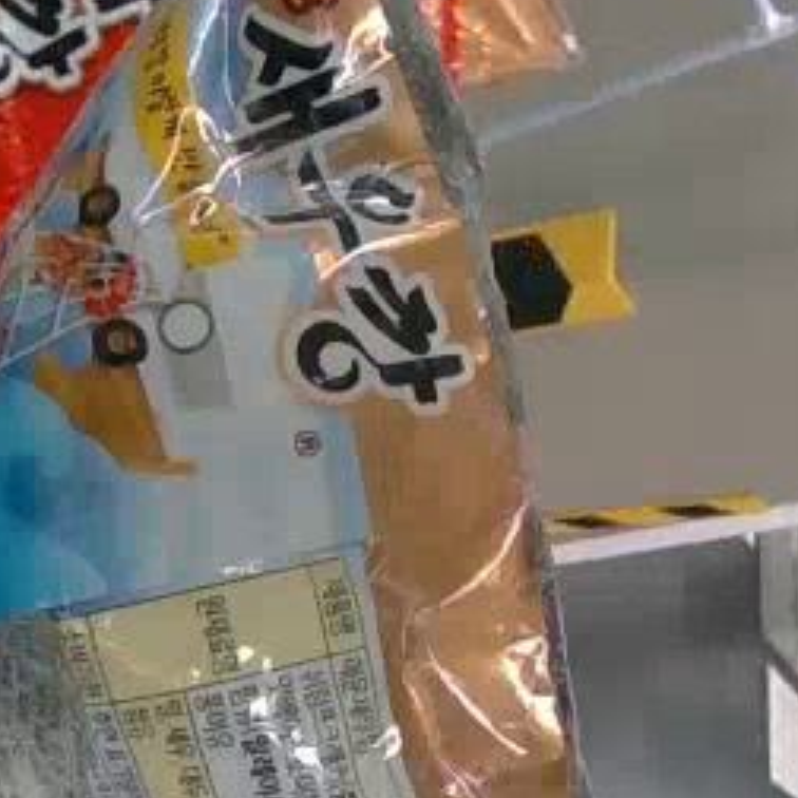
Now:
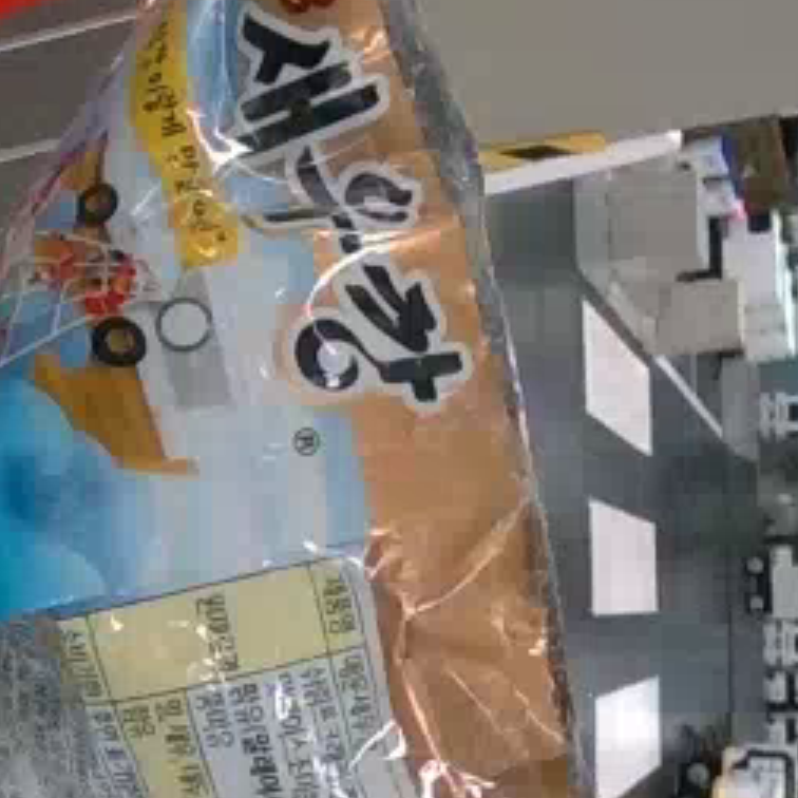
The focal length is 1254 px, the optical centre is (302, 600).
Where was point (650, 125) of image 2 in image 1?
out of view
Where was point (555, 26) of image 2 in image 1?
[710, 394]
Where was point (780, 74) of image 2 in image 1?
out of view
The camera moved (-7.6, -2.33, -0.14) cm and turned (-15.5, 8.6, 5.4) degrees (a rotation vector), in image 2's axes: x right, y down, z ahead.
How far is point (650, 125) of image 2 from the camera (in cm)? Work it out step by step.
In image 1: out of view, so can't triangulate
Depth ≈ 186.9 cm
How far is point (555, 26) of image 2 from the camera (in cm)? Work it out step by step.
In image 1: (710, 394)
Lens distortion: small
Without the rotation = (710, 394) rotated by (15.5, -8.6, -5.4) degrees = (497, 3)
Parallax in x = 497 - 555 = -58 px
Pixels from centre = 497 - 302 = 195 px
Depth = (focal length · move right - pixels from centre · move ahead) / parallax = (1254 · (-7.6) - 195 · (-0.14)) / (-58) = (-9530.4 - (-27.3)) / (-58) = -9503.1 / (-58) = 163.8 cm
